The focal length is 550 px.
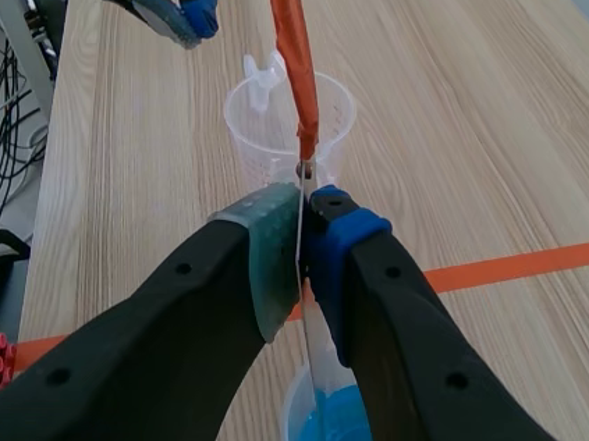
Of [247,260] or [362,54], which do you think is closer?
[247,260]

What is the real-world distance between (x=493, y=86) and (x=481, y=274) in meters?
0.234

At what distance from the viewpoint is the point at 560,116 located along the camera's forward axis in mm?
508

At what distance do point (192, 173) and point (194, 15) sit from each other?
0.841 ft

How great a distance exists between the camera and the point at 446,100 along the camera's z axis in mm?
527

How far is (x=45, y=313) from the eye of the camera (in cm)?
39.7

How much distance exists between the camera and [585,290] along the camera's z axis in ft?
1.280

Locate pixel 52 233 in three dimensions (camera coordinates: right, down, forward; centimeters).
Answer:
(-18.6, 0.9, 44.3)

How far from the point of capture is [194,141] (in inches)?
19.73

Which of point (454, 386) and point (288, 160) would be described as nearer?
point (454, 386)

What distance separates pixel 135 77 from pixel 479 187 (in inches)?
13.87

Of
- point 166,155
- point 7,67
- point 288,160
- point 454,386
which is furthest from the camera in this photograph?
point 7,67

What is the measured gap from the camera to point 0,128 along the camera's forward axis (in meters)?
1.358

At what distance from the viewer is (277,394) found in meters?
0.356

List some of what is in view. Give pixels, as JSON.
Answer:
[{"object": "plate", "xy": [301, 230]}]

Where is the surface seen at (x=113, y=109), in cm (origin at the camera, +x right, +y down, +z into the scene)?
(-16.9, -10.6, 53.0)

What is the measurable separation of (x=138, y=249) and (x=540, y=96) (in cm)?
40.9

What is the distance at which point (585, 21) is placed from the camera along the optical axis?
61.0cm
